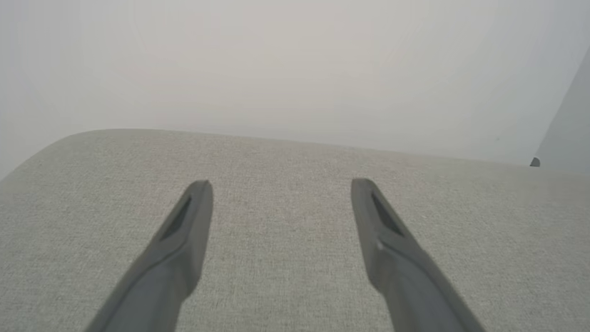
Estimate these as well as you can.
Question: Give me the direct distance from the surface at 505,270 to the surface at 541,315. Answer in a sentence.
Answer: My estimate is 42 mm.

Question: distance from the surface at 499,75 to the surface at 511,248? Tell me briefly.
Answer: 485 mm

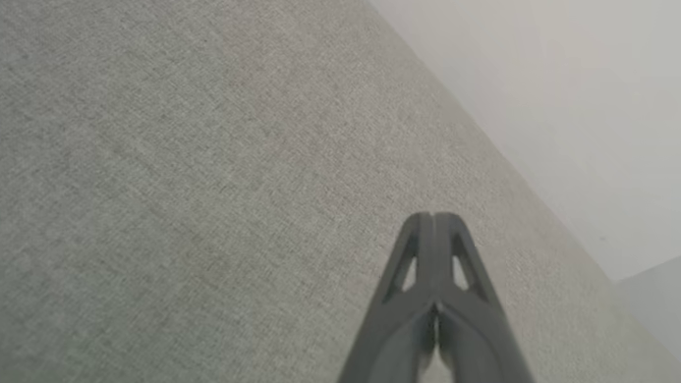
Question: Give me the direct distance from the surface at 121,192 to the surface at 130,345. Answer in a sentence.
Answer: My estimate is 53 mm.

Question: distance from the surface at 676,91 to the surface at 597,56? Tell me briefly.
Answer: 123 mm

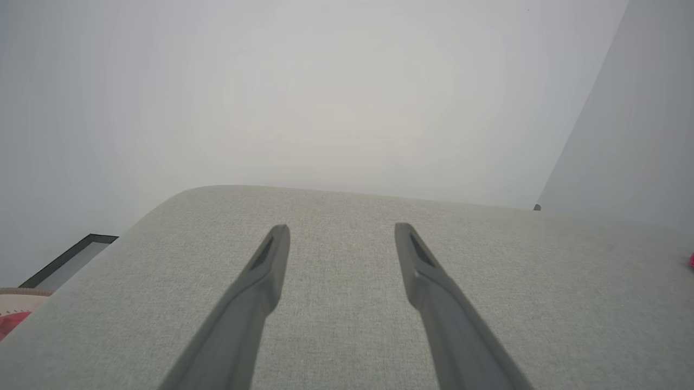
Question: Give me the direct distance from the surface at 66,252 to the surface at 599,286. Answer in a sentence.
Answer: My estimate is 1363 mm.

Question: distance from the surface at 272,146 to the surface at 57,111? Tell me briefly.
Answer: 611 mm

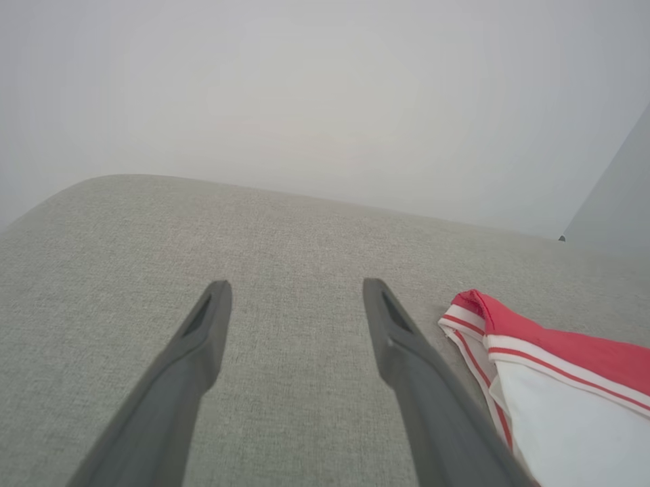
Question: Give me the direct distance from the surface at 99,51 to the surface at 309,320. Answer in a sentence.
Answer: My estimate is 652 mm.

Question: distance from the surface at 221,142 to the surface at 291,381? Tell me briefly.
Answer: 562 mm

